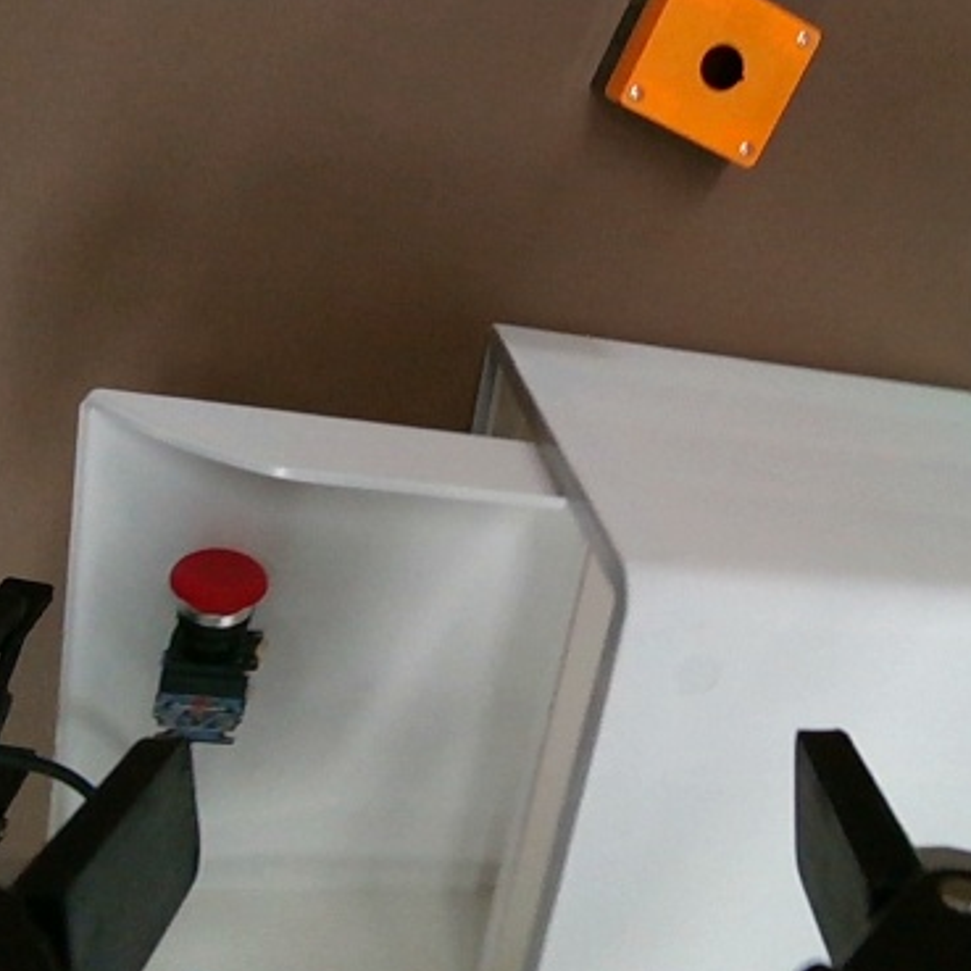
Question: which is narrower irl: the orange box at pixel [711, 61] or the red button at pixel [217, 580]?
Options: the red button | the orange box
Answer: the red button

Question: To reach the red button at pixel [217, 580], which vertical direction in the picture must the orange box at pixel [711, 61] travel?
Options: up | down
Answer: down

Question: As the image shows it, is the red button at pixel [217, 580] left or right of the orange box at pixel [711, 61]?
Options: right | left
Answer: left

